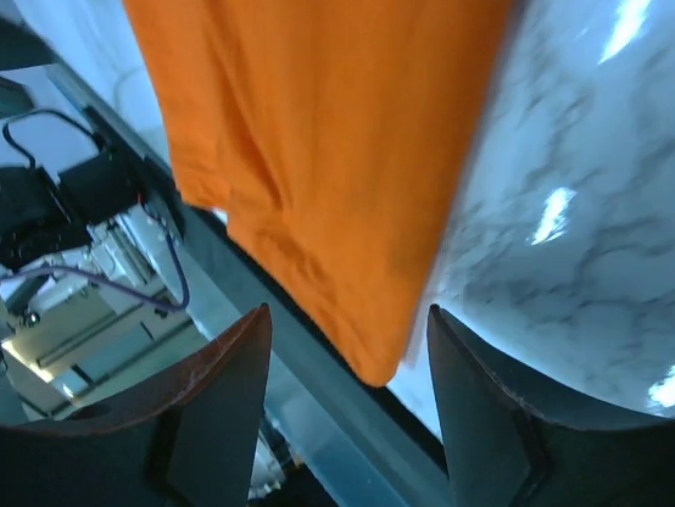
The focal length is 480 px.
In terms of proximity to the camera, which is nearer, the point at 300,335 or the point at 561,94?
the point at 561,94

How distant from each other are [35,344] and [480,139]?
5.98 metres

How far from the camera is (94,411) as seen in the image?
0.241 ft

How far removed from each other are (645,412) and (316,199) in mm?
119

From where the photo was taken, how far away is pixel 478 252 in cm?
12.9

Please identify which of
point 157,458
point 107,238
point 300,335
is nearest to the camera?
point 157,458

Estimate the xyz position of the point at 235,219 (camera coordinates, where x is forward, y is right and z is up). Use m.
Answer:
(0.238, -0.050, 0.017)

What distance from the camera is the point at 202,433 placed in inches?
3.26

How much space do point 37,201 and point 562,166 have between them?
18.16 inches

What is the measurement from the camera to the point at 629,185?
8.3 centimetres

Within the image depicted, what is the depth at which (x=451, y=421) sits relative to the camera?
0.12 metres

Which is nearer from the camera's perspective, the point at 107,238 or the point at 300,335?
the point at 300,335

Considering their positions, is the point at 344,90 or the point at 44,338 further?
the point at 44,338

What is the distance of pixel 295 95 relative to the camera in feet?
0.48

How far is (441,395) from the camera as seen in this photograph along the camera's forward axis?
0.13m

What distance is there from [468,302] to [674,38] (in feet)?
0.31

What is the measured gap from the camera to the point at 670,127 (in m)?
0.07

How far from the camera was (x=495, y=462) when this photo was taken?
7.9 cm

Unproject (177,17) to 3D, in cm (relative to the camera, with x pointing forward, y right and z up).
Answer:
(18.7, -6.3, 9.2)

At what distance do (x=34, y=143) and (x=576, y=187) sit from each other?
31.60 inches

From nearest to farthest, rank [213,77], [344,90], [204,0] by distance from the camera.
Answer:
[344,90] < [204,0] < [213,77]

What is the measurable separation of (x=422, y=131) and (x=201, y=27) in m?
0.11

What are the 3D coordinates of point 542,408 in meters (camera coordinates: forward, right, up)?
(0.071, 0.031, -0.024)
